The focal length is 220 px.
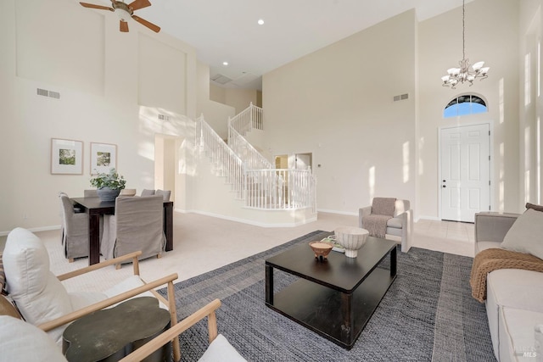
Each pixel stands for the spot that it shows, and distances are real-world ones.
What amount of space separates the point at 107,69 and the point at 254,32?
411 centimetres

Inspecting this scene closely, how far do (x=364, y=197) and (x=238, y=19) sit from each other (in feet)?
20.0

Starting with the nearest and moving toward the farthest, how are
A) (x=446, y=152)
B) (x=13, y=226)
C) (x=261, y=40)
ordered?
1. (x=13, y=226)
2. (x=446, y=152)
3. (x=261, y=40)

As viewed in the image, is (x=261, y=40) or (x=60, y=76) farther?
(x=261, y=40)

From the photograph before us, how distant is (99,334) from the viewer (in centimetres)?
105

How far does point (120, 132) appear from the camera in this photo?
19.1ft

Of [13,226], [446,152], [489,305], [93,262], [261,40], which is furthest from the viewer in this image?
[261,40]

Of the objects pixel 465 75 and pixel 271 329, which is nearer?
pixel 271 329

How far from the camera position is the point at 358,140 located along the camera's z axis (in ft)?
21.9

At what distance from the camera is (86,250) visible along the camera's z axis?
3158 millimetres

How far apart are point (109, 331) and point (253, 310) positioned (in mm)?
1138

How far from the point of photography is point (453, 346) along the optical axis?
1536 mm

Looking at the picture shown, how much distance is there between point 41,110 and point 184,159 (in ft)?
10.8

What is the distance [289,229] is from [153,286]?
3.74 meters

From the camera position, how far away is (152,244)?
3.07 metres

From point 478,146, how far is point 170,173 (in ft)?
29.9

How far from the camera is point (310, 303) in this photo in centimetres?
199

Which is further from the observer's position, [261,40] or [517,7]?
[261,40]

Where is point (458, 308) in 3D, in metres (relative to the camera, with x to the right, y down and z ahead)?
(1.64, 1.12, 1.96)

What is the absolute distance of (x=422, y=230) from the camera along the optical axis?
15.8 ft

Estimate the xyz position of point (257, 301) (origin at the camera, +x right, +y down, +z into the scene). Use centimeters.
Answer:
(-13, 112, 207)

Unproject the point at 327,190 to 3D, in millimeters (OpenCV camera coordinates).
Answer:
(1830, 307, 7363)

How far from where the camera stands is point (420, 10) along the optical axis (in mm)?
5711
